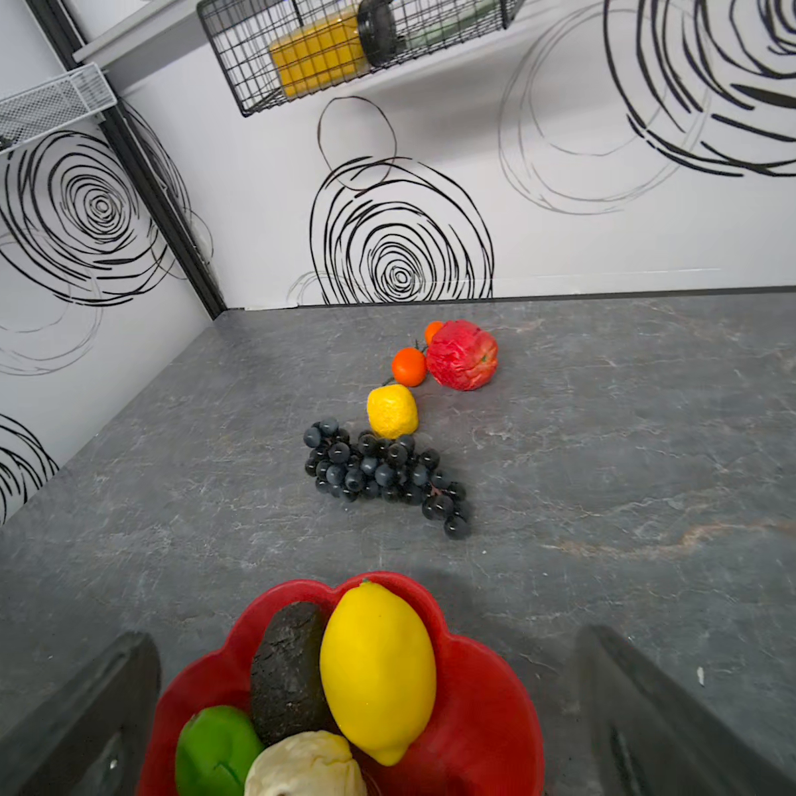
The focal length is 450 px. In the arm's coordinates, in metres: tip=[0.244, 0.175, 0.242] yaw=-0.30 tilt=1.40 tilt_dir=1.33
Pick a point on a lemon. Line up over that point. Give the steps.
Lemon: at (376, 645)
Where the gripper would land: below the picture
Offset right in the picture ≈ -0.051 m
Offset up in the picture ≈ 0.080 m
Picture right, in the arm's axes = (cos(yaw), sin(yaw)) = (cos(-0.30), sin(-0.30)) = (0.955, -0.296)
Picture up, in the arm's axes = (-sin(yaw), cos(yaw)) = (0.296, 0.955)
Move = offset right × picture right + offset up × picture up = -0.051 × (0.955, -0.296) + 0.080 × (0.296, 0.955) = (-0.025, 0.091) m
Target = tip + move = (0.244, 0.175) + (-0.025, 0.091) = (0.219, 0.266) m
Distance to move = √((-0.025)² + 0.091²) = 0.094 m
Lined up already (within 0.02 m)? 0.094 ≥ 0.02, so no
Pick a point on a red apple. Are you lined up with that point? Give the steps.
Red apple: at (465, 346)
Where the gripper would land: below the picture
Offset right in the picture ≈ 0.045 m
Offset up in the picture ≈ 0.351 m
Picture right, in the arm's axes = (cos(yaw), sin(yaw)) = (cos(-0.30), sin(-0.30)) = (0.955, -0.296)
Picture up, in the arm's axes = (-sin(yaw), cos(yaw)) = (0.296, 0.955)
Move = offset right × picture right + offset up × picture up = 0.045 × (0.955, -0.296) + 0.351 × (0.296, 0.955) = (0.147, 0.322) m
Target = tip + move = (0.244, 0.175) + (0.147, 0.322) = (0.391, 0.497) m
Distance to move = √(0.147² + 0.322²) = 0.354 m
Lined up (within 0.02 m)? 0.354 ≥ 0.02, so no
